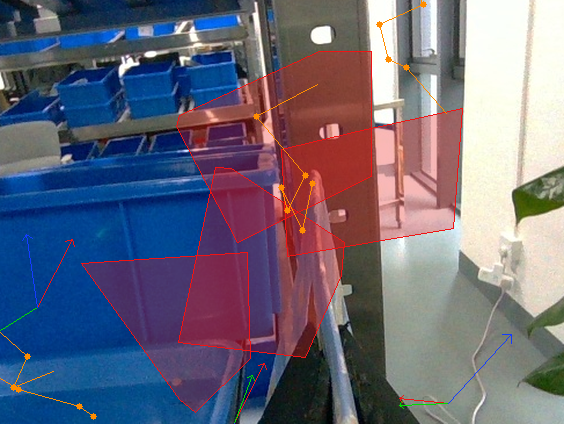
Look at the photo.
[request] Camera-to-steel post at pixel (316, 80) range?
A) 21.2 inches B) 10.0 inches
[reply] B
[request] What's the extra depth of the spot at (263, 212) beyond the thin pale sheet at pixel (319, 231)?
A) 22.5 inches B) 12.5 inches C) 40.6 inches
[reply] B
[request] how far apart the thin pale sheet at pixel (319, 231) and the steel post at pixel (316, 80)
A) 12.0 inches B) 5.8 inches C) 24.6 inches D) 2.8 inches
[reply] B
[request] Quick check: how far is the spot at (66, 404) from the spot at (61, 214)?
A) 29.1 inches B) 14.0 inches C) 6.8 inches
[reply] C
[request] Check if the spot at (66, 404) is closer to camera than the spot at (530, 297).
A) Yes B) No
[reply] A
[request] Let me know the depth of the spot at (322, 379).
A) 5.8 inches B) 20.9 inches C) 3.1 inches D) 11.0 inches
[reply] C
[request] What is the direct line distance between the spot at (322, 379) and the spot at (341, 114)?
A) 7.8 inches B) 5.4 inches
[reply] A
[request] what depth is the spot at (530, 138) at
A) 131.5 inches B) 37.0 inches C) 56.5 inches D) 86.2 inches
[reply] C
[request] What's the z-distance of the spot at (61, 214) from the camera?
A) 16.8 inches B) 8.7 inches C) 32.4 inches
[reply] A
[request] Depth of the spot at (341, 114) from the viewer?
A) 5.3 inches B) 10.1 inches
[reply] B
